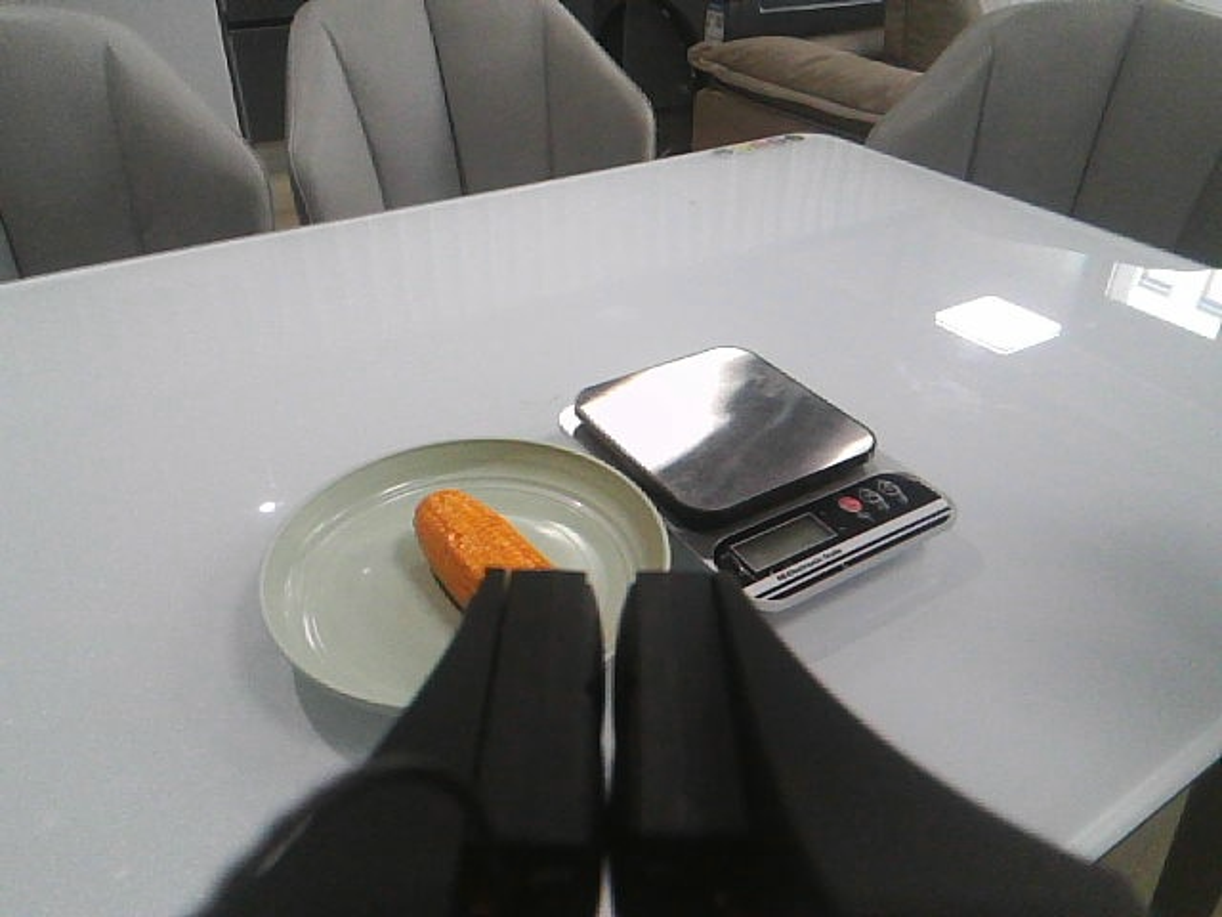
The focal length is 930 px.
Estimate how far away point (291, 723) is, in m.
0.41
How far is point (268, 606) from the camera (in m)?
0.43
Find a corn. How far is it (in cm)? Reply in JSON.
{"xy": [464, 535], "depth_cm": 44.5}
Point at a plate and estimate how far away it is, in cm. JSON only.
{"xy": [358, 612], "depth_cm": 45.0}
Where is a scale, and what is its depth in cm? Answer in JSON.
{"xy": [766, 478], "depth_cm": 50.1}
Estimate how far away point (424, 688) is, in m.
0.09
